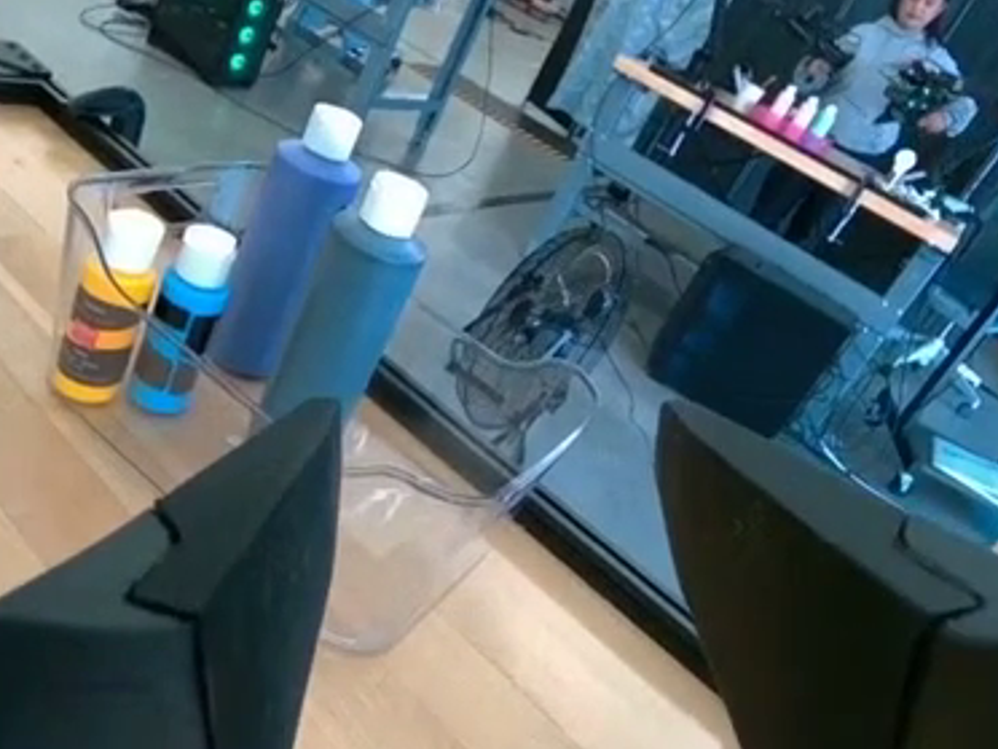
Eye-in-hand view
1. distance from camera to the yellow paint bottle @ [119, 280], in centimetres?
Roughly 41.5 centimetres
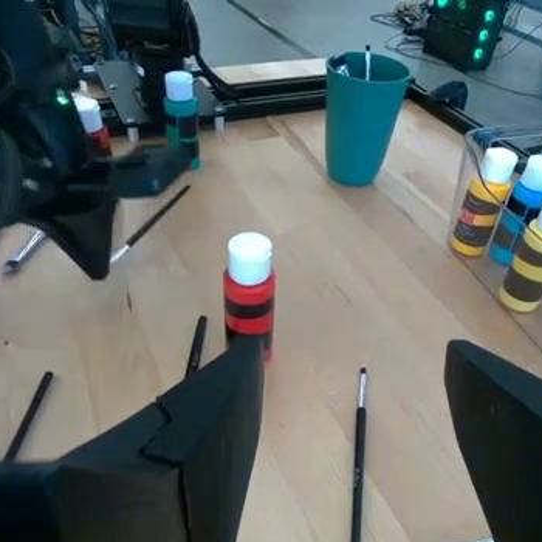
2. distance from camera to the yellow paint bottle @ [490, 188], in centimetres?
Roughly 43.3 centimetres
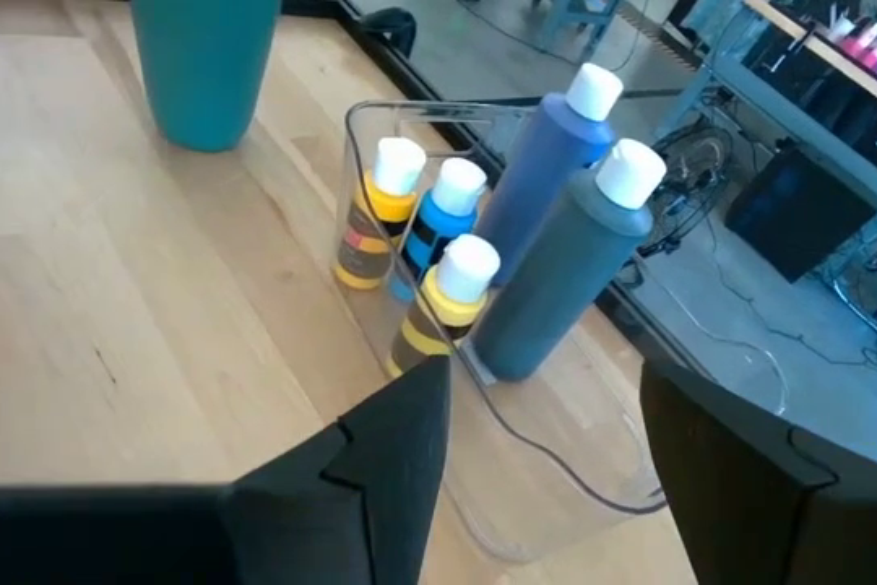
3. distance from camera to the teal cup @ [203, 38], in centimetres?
Roughly 30.4 centimetres
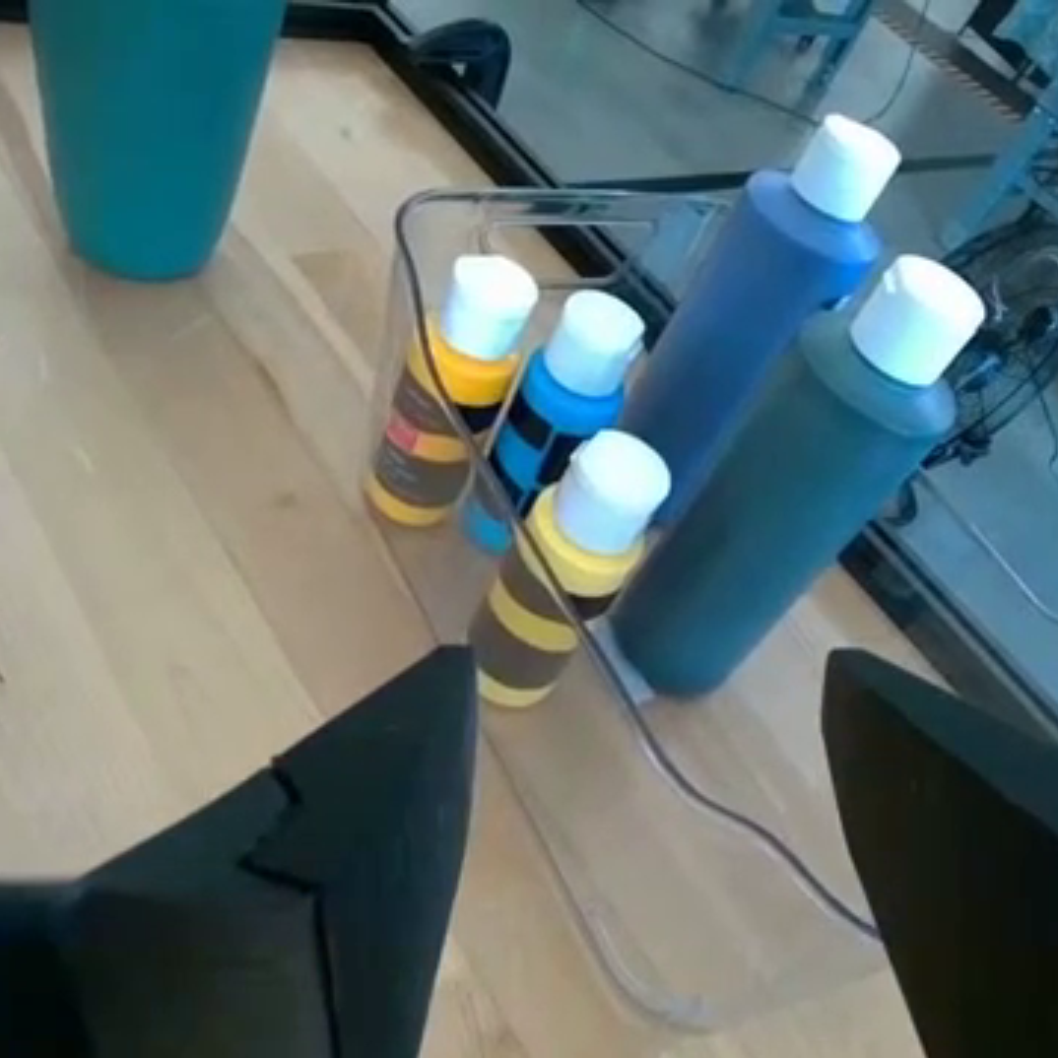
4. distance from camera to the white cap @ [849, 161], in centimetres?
Roughly 29.5 centimetres
